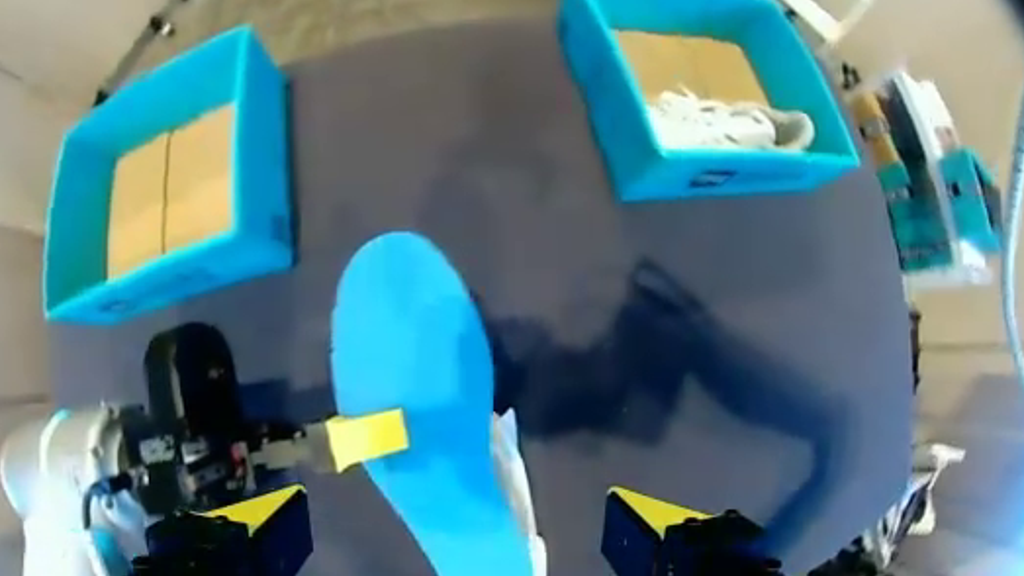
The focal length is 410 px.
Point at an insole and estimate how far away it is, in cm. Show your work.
Location: (408, 373)
Opposite edges: (353, 459), (493, 421)
Span in pixels = sqrt((493 - 353)^2 + (459 - 421)^2) = 145 px
Real span ≈ 7.8 cm
Depth = focal length * real span / span in pixels = 410 * 7.8 / 145 = 22.1 cm
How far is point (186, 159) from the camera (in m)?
0.48
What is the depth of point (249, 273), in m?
0.46
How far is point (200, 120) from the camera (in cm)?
48.2
